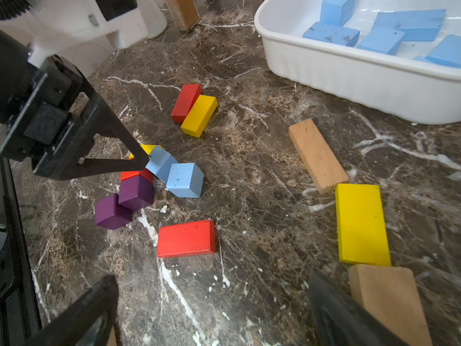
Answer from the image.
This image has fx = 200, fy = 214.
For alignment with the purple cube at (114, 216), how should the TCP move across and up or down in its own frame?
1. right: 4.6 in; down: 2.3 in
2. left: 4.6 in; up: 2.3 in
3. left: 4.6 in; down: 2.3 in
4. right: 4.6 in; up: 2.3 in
3.
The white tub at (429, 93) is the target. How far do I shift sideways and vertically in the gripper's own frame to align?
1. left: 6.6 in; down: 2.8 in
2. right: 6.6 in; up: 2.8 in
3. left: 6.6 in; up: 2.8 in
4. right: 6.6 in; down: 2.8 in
2.
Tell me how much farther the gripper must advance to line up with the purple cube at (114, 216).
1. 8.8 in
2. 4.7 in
2.
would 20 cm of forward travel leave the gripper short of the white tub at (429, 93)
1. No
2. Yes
1.
